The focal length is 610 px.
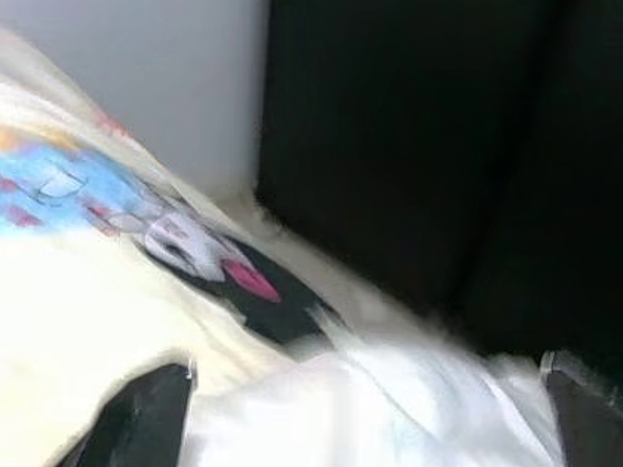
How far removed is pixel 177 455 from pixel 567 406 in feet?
0.23

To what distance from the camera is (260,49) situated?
3.297 feet

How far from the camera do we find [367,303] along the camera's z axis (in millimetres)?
1039

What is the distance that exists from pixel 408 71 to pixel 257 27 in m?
0.27

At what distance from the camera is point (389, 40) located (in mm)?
866

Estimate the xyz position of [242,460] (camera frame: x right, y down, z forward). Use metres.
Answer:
(-0.015, 0.050, 0.131)

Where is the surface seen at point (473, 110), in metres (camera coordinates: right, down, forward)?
(0.223, -0.168, 0.846)

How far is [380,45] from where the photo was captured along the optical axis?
0.87 meters

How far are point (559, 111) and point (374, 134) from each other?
0.26m

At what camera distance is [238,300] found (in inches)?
11.39

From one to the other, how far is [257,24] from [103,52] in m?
0.24

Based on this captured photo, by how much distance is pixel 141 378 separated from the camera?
9.7cm

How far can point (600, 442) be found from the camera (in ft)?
0.30

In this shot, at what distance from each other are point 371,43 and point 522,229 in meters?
0.34

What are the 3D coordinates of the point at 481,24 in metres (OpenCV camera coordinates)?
(0.228, -0.280, 0.834)

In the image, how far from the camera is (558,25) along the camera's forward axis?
821mm

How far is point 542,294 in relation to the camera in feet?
2.79

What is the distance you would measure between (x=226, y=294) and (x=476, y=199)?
0.64m
